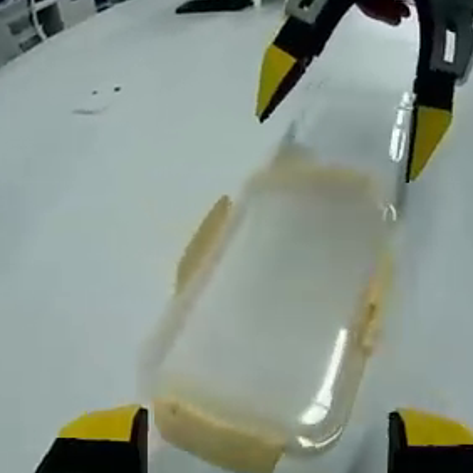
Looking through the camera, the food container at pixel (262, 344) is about 18.4 centimetres away.
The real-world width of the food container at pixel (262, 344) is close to 11.9 centimetres.
